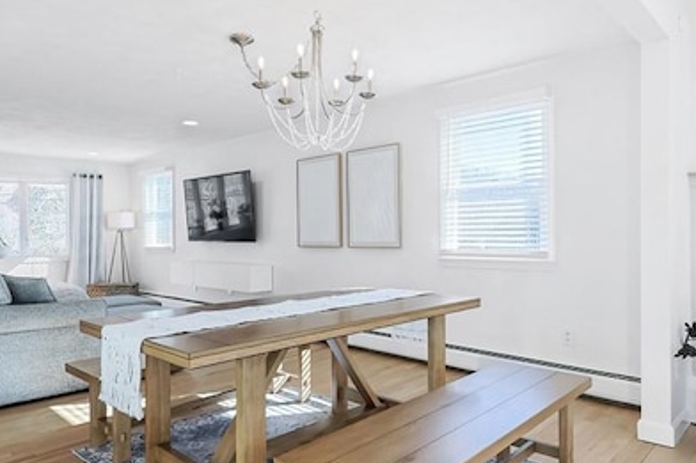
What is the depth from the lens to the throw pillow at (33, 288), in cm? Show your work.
Edges: (3, 275), (56, 301)
Physical size parallel to the image plane: about 40.5 cm
Size in pixels = sqrt((56 - 3)^2 + (301 - 275)^2) = 59 px
Focal length: about 530 px
Distance = focal length * physical size / size in pixels = 530 * 40.5 / 59 = 363.8 cm
